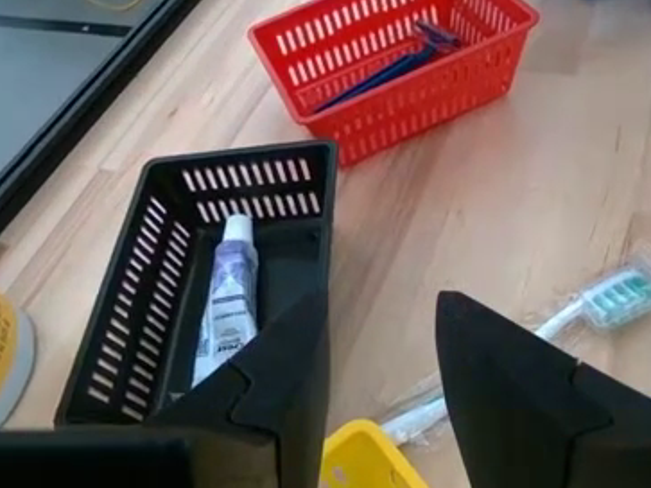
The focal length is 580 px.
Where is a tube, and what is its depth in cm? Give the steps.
Location: (232, 287)
Opposite edges: (209, 298), (255, 306)
Size in pixels = sqrt((255 - 209)^2 + (306 - 298)^2) = 47 px
Physical size: about 2.5 cm
Depth = focal length * physical size / size in pixels = 580 * 2.5 / 47 = 30.9 cm
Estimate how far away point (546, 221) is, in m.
0.310
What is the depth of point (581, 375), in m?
0.071
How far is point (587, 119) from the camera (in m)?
0.347
